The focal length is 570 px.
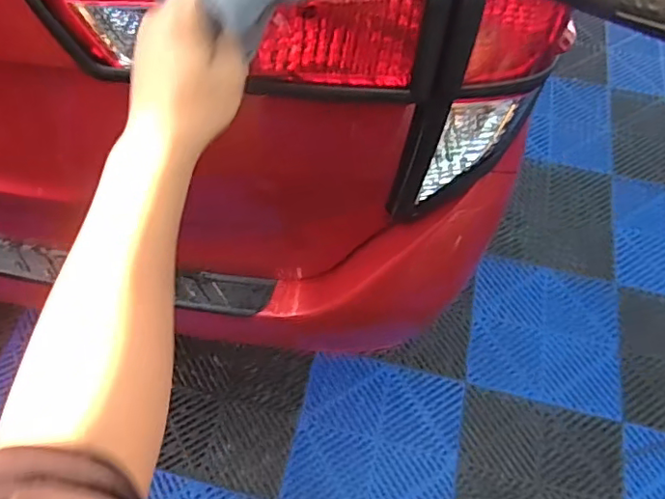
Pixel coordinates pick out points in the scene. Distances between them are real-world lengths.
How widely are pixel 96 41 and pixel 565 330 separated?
4.973 ft

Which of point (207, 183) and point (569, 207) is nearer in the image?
point (207, 183)

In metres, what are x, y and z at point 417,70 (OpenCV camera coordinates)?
(0.075, -0.160, 0.506)

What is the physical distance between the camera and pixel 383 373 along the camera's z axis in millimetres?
1544

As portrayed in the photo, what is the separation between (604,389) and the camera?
158.6 centimetres

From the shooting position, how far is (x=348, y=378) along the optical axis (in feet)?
5.021

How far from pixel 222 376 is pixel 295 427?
22.6 centimetres

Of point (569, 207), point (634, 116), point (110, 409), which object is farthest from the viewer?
point (634, 116)

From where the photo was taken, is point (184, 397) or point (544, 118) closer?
point (184, 397)

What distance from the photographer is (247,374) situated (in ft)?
4.914

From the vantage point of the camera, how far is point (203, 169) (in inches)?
43.39

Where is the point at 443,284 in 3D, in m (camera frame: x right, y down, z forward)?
(0.208, 0.064, 1.105)

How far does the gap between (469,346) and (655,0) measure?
4.613ft

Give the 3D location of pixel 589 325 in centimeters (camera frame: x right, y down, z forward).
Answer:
(72.1, 21.2, 167.7)

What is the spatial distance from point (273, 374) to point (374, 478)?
1.161 feet

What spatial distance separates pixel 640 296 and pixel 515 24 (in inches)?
56.16

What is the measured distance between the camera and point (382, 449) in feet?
4.782

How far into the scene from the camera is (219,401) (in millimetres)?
1457

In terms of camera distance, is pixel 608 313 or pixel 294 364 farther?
pixel 608 313

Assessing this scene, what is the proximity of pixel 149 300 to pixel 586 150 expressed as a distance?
1891 mm

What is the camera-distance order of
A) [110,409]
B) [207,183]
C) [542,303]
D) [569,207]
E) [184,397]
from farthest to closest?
1. [569,207]
2. [542,303]
3. [184,397]
4. [207,183]
5. [110,409]

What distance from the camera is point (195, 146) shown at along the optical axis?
14.68 inches

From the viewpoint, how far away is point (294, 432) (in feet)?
4.773
